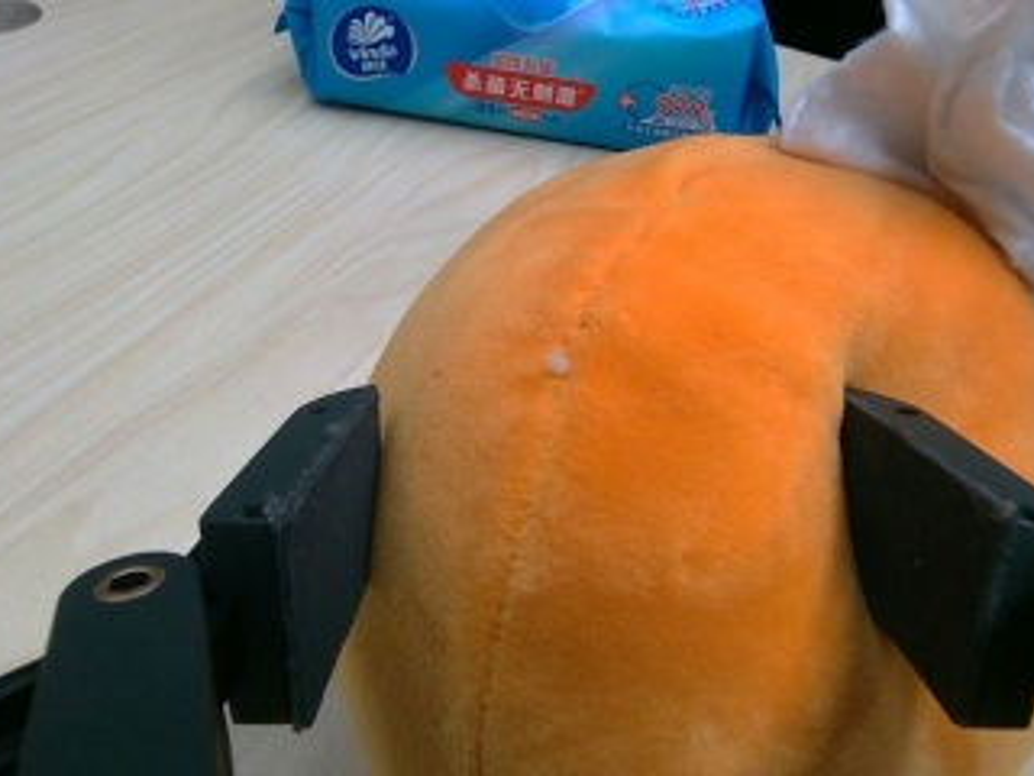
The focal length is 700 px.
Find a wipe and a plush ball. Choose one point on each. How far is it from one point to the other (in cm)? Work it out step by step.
Wipe: pixel (612, 72), depth ≈ 28.0 cm
Plush ball: pixel (612, 625), depth ≈ 7.0 cm
Difference in the image plane ≈ 15.1 cm
Depth difference = 28.0 - 7.0 = 21.0 cm
Total distance = √(difference in the image plane² + depth difference²) = √(15.1² + 21.0²) = 25.9 cm
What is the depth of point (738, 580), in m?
0.072
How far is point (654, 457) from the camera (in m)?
0.074
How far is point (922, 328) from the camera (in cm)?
9.1
